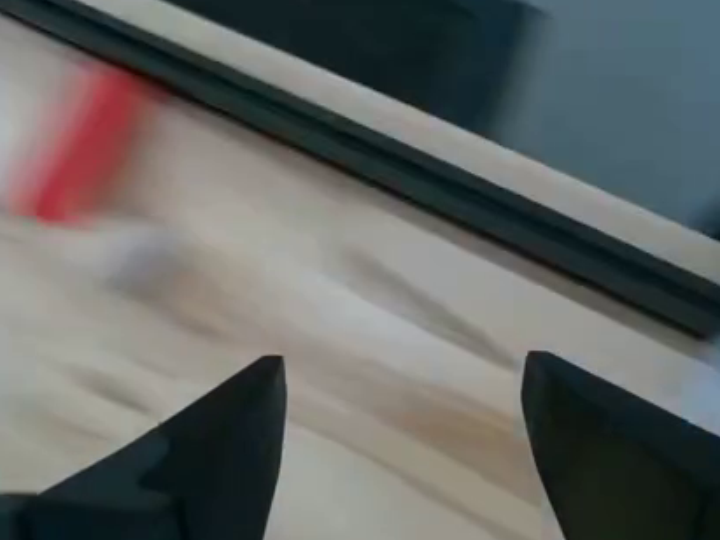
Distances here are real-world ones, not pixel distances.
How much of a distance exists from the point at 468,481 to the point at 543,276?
97 millimetres

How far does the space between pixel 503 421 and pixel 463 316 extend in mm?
49

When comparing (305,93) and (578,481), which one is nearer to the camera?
(578,481)

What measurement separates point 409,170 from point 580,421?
7.60 inches

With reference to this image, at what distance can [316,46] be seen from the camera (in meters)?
0.607

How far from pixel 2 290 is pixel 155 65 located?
139mm

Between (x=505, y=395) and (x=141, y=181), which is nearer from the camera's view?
(x=505, y=395)

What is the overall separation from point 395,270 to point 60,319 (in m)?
0.168

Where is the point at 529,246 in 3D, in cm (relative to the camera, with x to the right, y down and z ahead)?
(7.6, -1.0, 25.3)

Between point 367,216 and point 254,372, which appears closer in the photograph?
point 254,372

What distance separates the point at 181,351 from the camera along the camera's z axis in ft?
0.883

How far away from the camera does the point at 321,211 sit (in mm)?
276

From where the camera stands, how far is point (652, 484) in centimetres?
6.6

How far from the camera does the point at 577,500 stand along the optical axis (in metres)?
0.083

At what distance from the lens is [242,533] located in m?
0.078

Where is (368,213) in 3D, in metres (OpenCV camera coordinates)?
(0.004, -0.027, 0.274)

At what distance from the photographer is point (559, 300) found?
255 mm

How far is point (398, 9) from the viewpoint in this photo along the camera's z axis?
60.5 centimetres

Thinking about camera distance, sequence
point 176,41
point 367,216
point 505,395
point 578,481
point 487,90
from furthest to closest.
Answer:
point 487,90, point 176,41, point 367,216, point 505,395, point 578,481

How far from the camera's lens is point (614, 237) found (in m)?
0.246

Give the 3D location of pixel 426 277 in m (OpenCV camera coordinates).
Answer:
(0.031, 0.004, 0.264)

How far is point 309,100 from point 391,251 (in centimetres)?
8.2

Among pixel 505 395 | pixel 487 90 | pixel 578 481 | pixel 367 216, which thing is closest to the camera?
pixel 578 481
